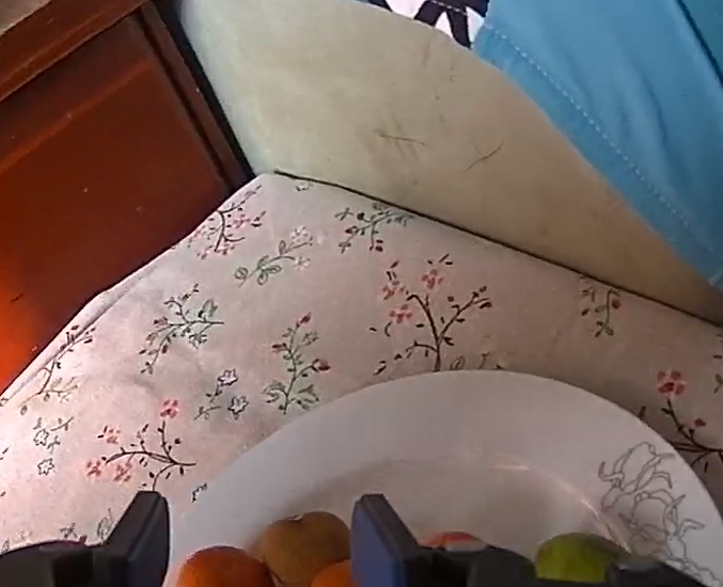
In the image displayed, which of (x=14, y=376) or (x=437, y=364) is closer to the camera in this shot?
(x=437, y=364)

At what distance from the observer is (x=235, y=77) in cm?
42.6

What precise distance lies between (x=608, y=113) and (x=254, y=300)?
20.3 cm

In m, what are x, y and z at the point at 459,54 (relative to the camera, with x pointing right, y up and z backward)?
(0.038, 0.088, -0.286)

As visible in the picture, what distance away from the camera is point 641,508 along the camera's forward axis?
228 mm

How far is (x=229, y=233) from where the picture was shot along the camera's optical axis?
1.421 feet

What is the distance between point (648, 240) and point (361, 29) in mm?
143

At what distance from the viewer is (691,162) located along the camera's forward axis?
0.237 m

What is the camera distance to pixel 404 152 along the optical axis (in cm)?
35.9

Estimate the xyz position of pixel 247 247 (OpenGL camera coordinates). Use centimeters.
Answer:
(-6.0, 2.5, -42.0)

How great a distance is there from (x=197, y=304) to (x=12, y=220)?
4.28 inches

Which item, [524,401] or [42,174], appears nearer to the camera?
[524,401]

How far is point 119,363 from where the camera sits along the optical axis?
38.6 cm

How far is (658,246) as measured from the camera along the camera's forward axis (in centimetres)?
27.4

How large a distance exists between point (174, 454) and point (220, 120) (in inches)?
8.72

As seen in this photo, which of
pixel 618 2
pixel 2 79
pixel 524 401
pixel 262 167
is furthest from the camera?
pixel 262 167

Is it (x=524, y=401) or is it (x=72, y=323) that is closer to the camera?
(x=524, y=401)

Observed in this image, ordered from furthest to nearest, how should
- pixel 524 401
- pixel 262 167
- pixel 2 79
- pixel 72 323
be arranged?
pixel 262 167 > pixel 72 323 > pixel 2 79 > pixel 524 401

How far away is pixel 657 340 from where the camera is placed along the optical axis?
0.276 metres

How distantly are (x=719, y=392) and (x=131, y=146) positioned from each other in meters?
0.323

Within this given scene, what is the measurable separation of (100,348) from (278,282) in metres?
0.101

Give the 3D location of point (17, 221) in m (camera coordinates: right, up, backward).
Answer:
(-0.180, 0.039, -0.391)

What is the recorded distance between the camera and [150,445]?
1.119ft
